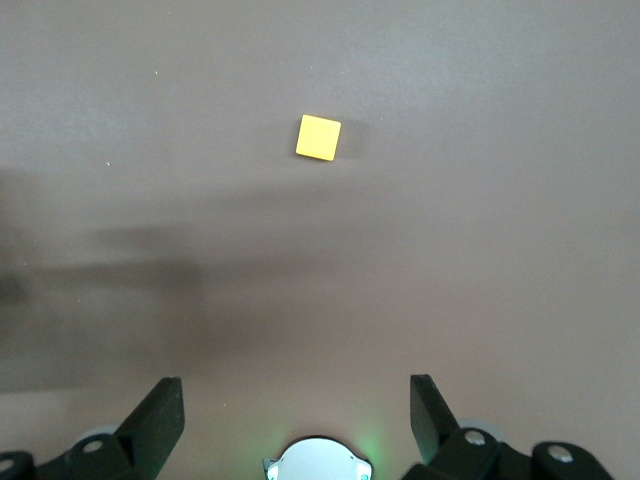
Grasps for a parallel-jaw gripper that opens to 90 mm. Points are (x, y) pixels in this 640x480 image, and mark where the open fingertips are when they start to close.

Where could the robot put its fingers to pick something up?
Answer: [[294, 132], [344, 143]]

